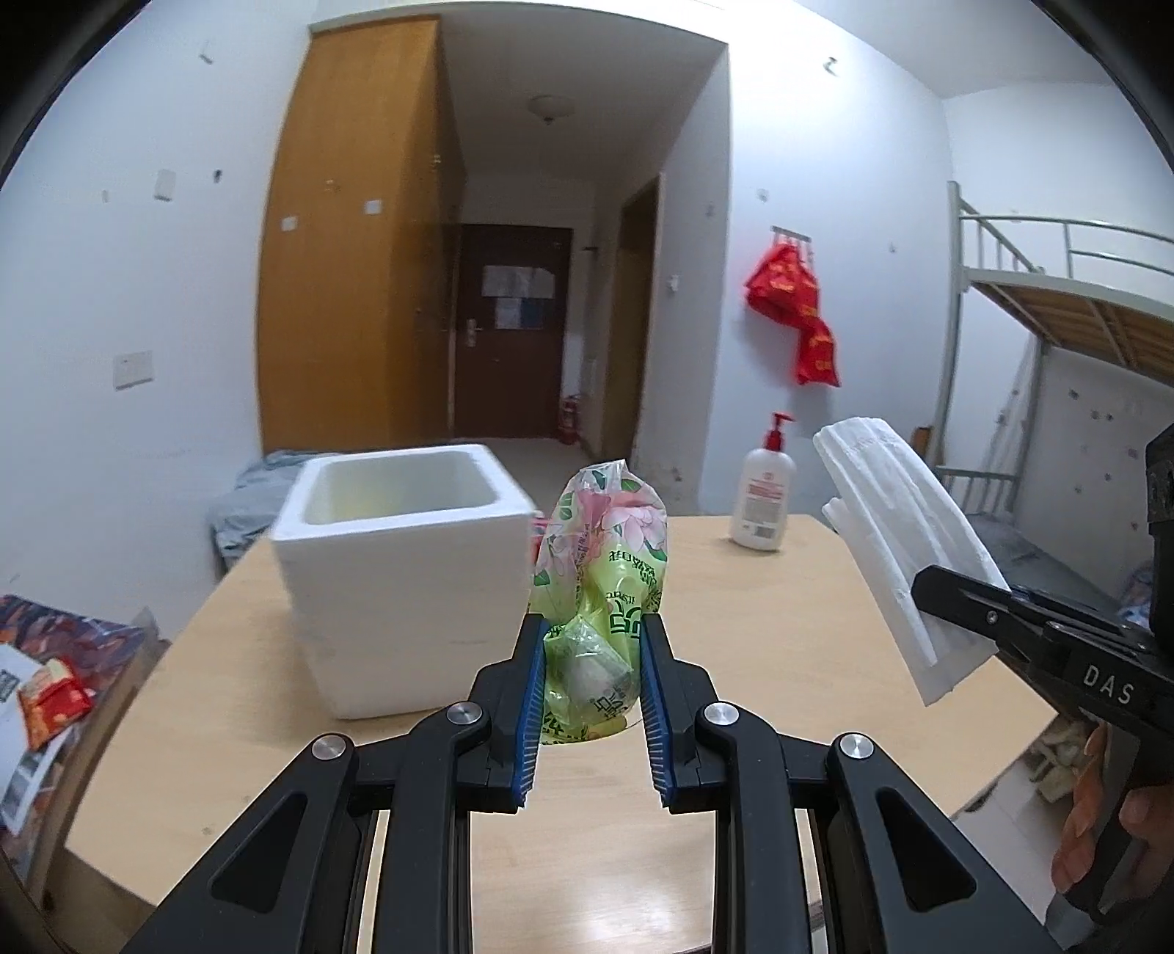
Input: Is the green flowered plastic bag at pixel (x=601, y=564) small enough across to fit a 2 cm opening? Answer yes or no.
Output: No.
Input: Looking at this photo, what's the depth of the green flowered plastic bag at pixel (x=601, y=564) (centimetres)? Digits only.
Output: 12.2
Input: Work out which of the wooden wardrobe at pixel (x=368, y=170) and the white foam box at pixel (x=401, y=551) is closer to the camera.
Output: white foam box
